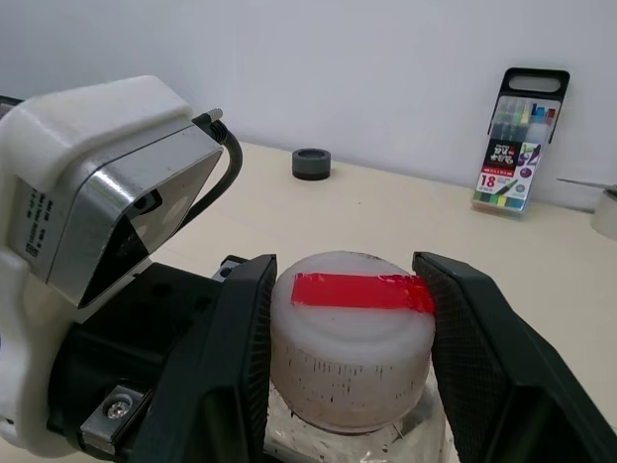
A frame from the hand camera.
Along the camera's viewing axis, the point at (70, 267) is 86 mm out.
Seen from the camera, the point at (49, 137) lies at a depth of 75 mm.
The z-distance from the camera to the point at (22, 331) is 98 mm.
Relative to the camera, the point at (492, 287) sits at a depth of 77 mm.
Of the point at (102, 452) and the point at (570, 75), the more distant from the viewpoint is the point at (570, 75).
